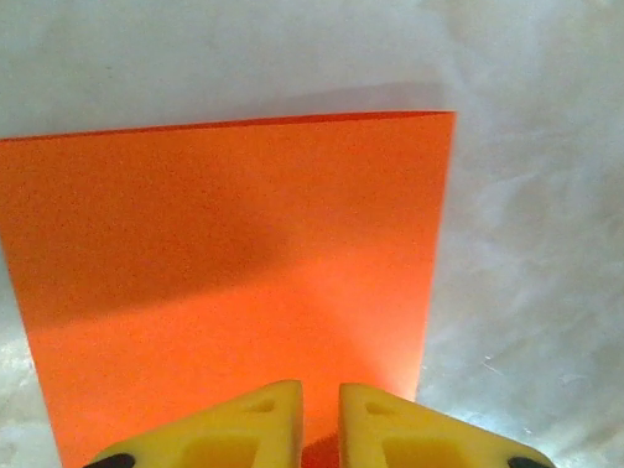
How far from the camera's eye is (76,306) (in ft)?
0.331

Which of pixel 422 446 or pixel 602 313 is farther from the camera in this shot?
pixel 602 313

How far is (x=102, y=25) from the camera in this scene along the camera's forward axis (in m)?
0.085

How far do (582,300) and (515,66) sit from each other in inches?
3.95

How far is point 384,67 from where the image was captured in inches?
4.38

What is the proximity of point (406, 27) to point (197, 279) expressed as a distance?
0.243ft

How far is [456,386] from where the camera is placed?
0.550 feet

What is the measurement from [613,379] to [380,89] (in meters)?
0.187

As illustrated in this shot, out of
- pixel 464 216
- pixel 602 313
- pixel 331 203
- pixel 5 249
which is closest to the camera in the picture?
pixel 5 249

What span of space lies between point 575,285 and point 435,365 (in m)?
0.064

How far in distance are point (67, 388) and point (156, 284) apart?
30mm

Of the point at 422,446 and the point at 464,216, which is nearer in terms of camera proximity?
the point at 422,446

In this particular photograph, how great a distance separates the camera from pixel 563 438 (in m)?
0.216

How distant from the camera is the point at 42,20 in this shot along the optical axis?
81 millimetres

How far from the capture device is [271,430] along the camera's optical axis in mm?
71

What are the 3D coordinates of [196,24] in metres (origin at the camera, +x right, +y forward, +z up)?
(-0.022, 0.091, 0.040)

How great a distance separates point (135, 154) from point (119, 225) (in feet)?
0.050

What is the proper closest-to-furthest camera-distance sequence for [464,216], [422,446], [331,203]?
[422,446] → [331,203] → [464,216]

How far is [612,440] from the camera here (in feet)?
0.783

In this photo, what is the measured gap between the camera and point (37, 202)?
90mm

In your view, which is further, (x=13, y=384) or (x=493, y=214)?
(x=493, y=214)

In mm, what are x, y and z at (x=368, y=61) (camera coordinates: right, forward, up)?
(13, 109, 39)

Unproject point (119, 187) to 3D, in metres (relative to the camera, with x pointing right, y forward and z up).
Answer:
(-0.038, 0.095, 0.009)
